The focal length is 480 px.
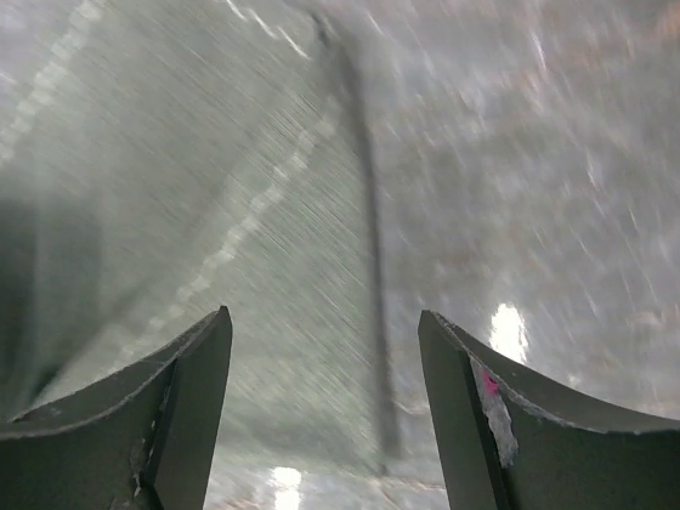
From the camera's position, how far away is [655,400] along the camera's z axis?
0.220 metres

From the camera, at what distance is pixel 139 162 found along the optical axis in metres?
0.283

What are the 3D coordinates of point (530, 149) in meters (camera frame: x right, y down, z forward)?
(0.094, -0.052, 0.235)

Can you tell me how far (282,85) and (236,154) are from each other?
47 millimetres

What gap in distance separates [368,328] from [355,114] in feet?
0.375

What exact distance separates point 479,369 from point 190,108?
241mm

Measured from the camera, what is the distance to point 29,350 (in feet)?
0.977

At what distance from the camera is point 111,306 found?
0.285 meters

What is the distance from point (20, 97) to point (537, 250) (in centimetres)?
33.1

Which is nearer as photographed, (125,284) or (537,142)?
(537,142)

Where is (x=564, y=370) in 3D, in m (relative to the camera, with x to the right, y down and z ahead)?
(0.108, 0.056, 0.229)

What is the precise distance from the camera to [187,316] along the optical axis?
0.273 meters

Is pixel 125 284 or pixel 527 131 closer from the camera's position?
pixel 527 131

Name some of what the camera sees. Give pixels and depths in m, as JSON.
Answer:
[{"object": "napkin", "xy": [187, 205], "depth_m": 0.275}]

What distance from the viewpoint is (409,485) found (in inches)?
9.62

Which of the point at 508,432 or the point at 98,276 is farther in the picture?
the point at 98,276

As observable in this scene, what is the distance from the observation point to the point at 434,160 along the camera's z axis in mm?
246

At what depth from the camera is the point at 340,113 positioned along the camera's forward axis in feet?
0.842
